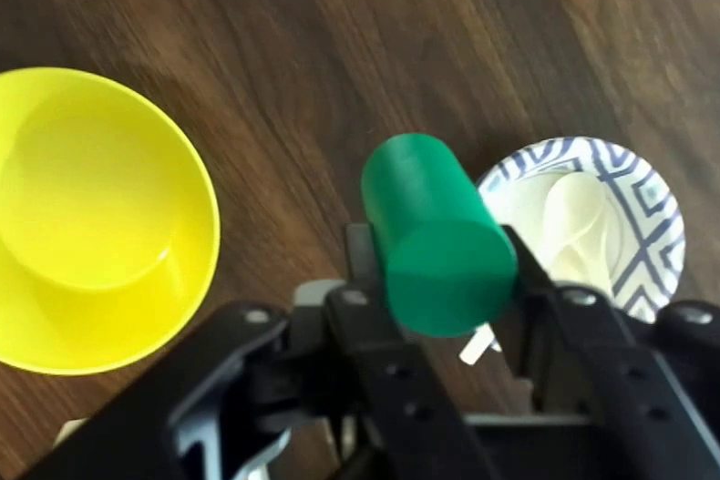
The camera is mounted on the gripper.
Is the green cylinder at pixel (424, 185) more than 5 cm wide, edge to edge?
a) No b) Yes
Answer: a) No
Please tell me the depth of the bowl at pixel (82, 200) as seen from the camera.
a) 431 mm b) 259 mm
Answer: a) 431 mm
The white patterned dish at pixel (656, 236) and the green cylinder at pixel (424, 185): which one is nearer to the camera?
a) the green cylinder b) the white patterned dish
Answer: a) the green cylinder
